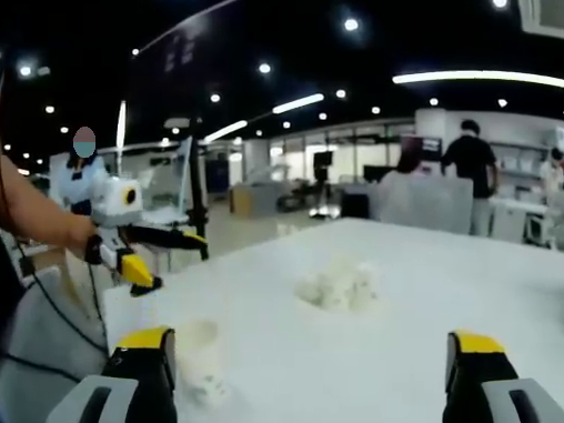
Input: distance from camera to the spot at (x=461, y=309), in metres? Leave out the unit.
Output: 0.34
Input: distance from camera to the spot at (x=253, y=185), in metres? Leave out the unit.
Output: 5.71
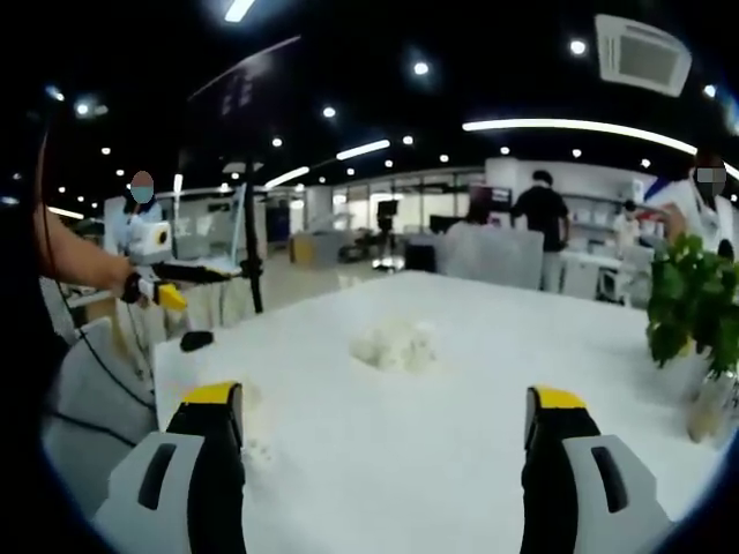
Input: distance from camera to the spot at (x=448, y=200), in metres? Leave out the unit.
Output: 5.54
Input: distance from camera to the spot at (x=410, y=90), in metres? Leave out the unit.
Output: 2.46
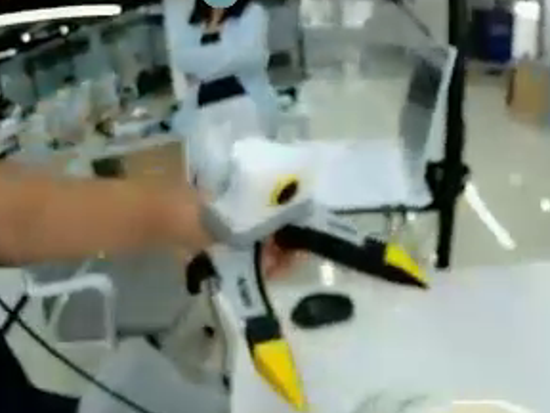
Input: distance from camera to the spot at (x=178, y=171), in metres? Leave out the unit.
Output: 1.98
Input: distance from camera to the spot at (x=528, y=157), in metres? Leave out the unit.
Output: 3.59
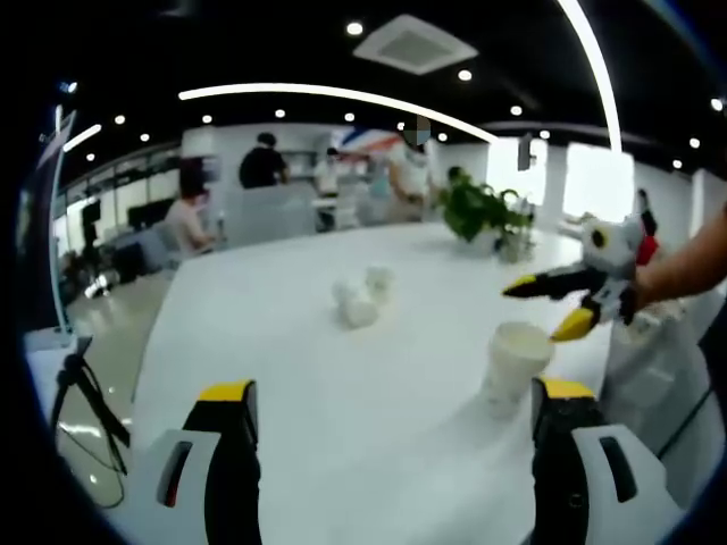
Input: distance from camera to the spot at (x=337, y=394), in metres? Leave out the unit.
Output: 0.28
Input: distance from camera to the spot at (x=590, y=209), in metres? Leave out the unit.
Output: 3.72
